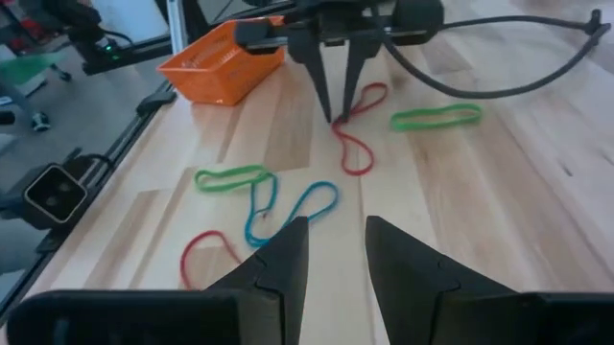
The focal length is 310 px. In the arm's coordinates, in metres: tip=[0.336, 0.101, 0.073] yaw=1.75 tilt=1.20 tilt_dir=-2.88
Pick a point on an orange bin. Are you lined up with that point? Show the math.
Orange bin: pixel (214, 72)
Going straight down, the gripper lands at: (364, 329)
Error right in the picture ≈ -0.126 m
Error up in the picture ≈ 0.266 m
Picture right, in the arm's axes = (cos(yaw), sin(yaw)) = (cos(1.75), sin(1.75)) = (-0.178, 0.984)
Picture up, in the arm's axes = (-sin(yaw), cos(yaw)) = (-0.984, -0.178)
Move = error right × picture right + error up × picture up = -0.126 × (-0.178, 0.984) + 0.266 × (-0.984, -0.178) = (-0.239, -0.171) m
Target = tip + move = (0.336, 0.101) + (-0.239, -0.171) = (0.097, -0.070) m
Distance to move = √((-0.239)² + (-0.171)²) = 0.294 m
Lined up (within 0.02 m)? 0.294 ≥ 0.02, so no
